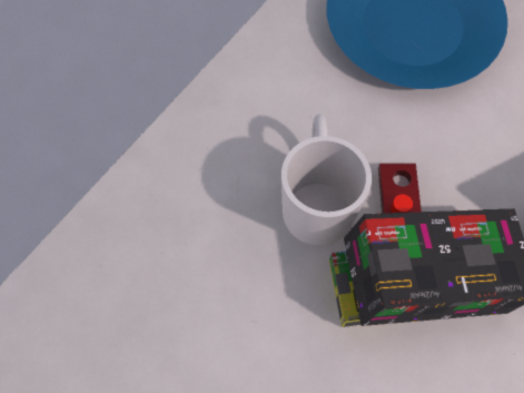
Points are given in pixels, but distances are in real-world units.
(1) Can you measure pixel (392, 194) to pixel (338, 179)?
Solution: 5.1 cm.
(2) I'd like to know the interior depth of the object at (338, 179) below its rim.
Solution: 7.1 cm.
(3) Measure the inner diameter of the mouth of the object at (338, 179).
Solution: 6.4 cm.
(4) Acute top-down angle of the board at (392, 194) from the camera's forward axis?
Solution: 3 degrees.
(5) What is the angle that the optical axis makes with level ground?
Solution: 64 degrees.
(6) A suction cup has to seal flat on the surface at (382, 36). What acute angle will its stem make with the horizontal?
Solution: 90 degrees.
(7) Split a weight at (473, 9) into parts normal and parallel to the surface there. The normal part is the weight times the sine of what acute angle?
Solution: 65 degrees.
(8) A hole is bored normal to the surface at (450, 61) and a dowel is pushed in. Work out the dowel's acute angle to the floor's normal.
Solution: 22 degrees.
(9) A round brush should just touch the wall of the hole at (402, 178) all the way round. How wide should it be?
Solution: 1.7 cm.
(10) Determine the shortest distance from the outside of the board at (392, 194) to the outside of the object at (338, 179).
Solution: 2.5 cm.
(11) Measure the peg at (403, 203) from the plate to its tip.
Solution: 1.2 cm.
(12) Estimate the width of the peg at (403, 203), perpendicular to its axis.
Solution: 1.7 cm.
